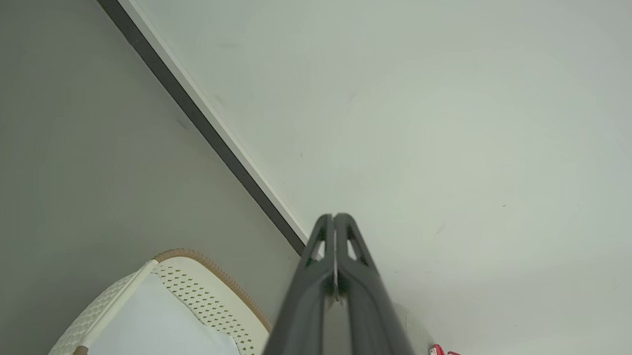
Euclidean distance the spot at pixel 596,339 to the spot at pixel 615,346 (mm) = 101
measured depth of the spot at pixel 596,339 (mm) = 901
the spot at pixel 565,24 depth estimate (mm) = 494
